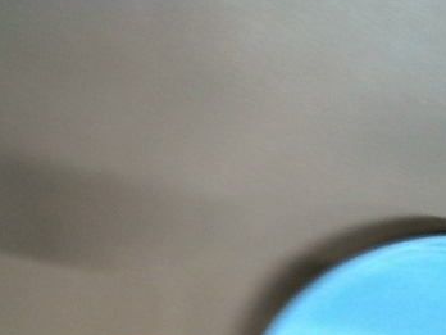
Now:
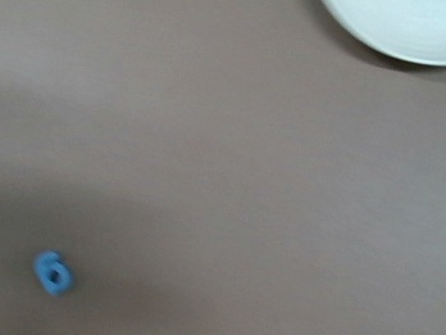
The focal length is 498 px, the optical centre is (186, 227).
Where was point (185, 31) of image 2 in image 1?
out of view
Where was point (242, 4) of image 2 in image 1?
out of view
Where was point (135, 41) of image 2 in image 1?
out of view
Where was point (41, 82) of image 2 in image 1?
out of view
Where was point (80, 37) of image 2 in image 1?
out of view
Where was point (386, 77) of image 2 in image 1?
out of view
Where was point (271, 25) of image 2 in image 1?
out of view
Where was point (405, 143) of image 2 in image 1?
out of view
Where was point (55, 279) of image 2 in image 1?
out of view
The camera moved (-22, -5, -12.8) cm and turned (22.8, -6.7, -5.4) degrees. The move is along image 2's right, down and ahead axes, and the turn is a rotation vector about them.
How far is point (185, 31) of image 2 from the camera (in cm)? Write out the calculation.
Match in image 1: out of view, so can't triangulate
Estimated depth ~ 40.1 cm
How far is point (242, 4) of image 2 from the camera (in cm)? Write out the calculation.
Match in image 1: out of view, so can't triangulate
Estimated depth ~ 39.4 cm
